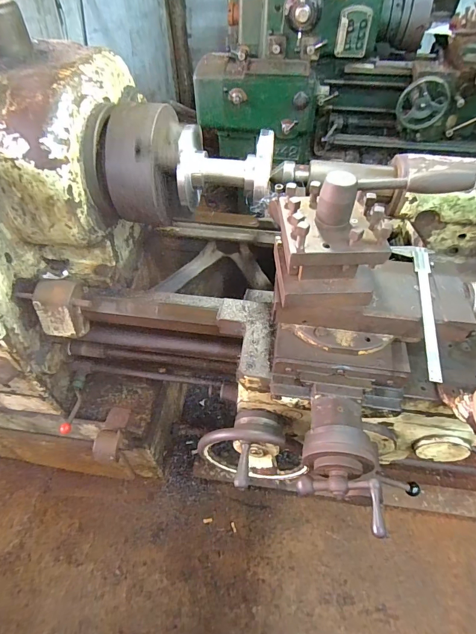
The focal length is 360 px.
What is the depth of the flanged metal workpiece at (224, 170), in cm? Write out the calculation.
Edge pixels: (176, 168), (272, 168)
True span ≈ 18.6 cm
Span in the image = 272 - 176 = 96 px
Depth = focal length · true span / span in the image = 360 · 18.6 / 96 = 69.8 cm
